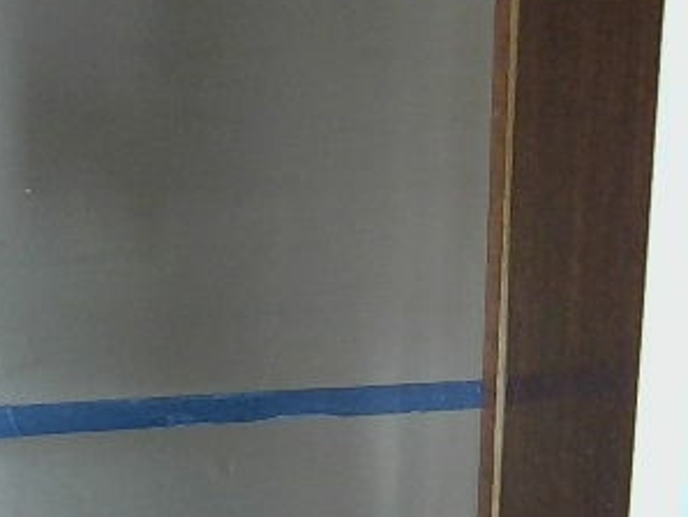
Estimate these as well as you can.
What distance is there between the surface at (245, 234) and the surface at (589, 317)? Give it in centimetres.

It's about 10.4 cm.

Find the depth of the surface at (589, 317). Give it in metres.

Roughly 0.290 m from the viewpoint.

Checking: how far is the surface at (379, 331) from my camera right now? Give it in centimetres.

I'd say 34.4 cm.

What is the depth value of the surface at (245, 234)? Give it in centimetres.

Looks like 32.4 cm.

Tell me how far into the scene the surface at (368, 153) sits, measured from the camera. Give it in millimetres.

Around 329 mm.

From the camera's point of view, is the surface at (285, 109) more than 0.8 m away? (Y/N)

N

